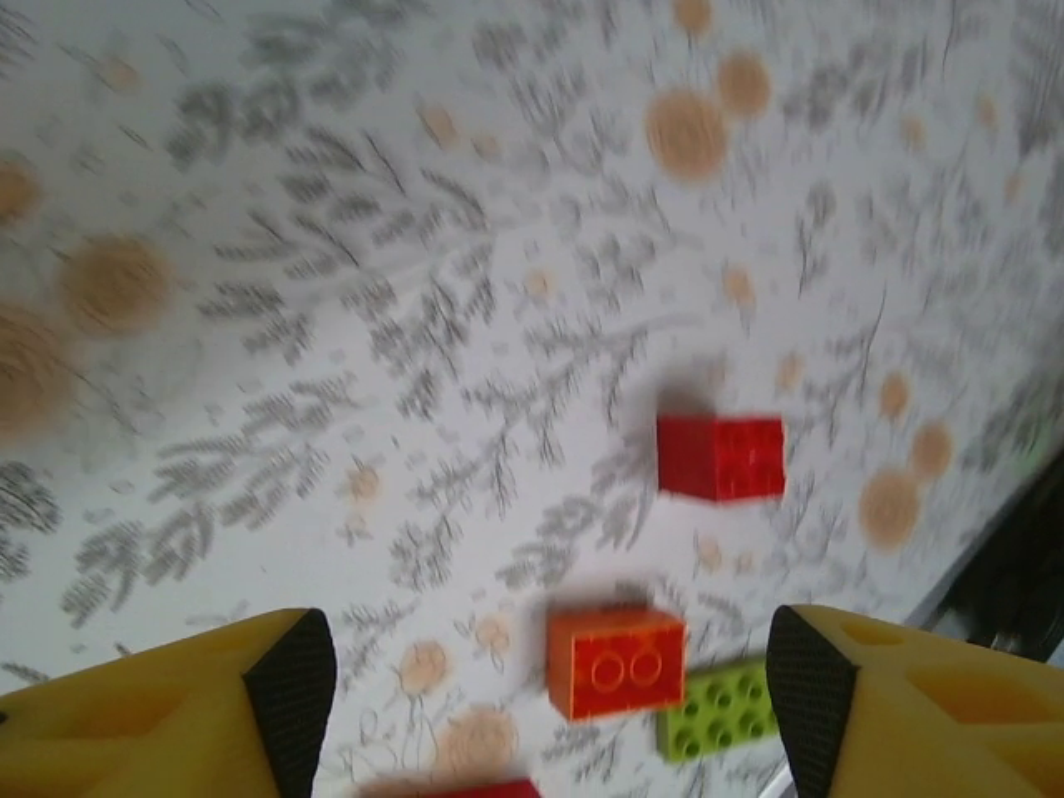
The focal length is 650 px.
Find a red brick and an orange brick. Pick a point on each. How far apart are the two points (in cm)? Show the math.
Red brick: at (719, 456), depth ≈ 23.2 cm
Orange brick: at (615, 660), depth ≈ 23.5 cm
Offset in the image plane ≈ 8.3 cm
Depth offset = 23.5 - 23.2 = 0.3 cm
Distance = sqrt(offset in the image plane^2 + depth offset^2) = sqrt(8.3^2 + 0.3^2) = 8.3 cm
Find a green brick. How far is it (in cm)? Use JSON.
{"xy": [719, 719], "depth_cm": 26.5}
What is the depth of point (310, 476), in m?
0.217
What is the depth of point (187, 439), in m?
0.203
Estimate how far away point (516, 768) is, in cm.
24.3
